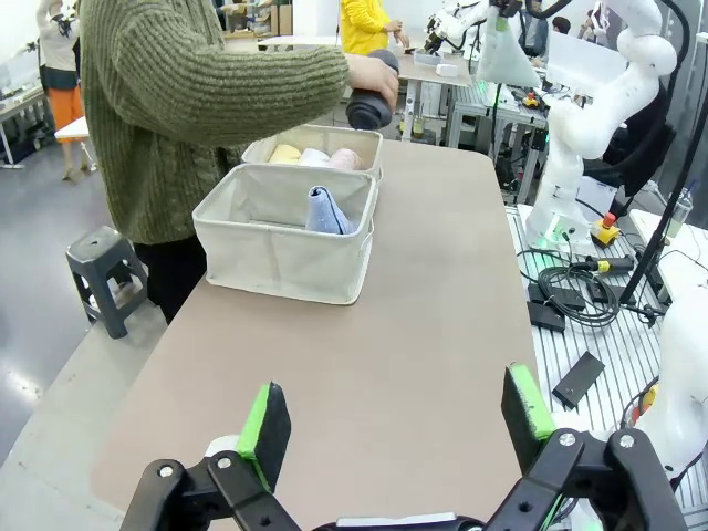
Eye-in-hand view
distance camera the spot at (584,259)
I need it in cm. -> Somewhere near 102.1cm.
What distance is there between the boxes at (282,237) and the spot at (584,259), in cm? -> They're about 88.1cm apart.
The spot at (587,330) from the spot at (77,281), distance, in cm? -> I'd say 195.1cm.
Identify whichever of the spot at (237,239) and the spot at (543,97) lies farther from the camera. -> Probably the spot at (543,97).
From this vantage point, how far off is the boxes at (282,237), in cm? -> 59.2cm, roughly.
